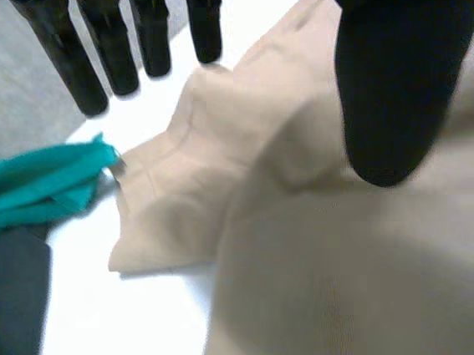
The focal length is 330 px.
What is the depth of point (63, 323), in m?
0.250
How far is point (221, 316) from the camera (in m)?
0.176
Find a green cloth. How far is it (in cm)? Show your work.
Position in the image: (43, 185)
Edge pixels: (10, 159), (34, 224)
Size in pixels = sqrt((34 - 10)^2 + (224 - 159)^2) = 69 px
Physical size: about 7.4 cm
Distance from the camera = focal length * physical size / size in pixels = 330 * 7.4 / 69 = 35.4 cm
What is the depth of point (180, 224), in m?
0.241
